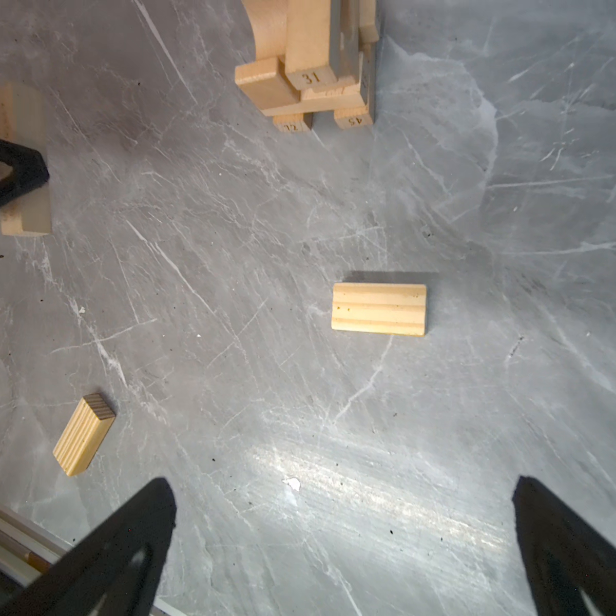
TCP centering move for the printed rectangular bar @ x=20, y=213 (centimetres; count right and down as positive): -17, -4
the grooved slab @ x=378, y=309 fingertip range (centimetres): 13
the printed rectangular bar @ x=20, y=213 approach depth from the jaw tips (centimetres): 13
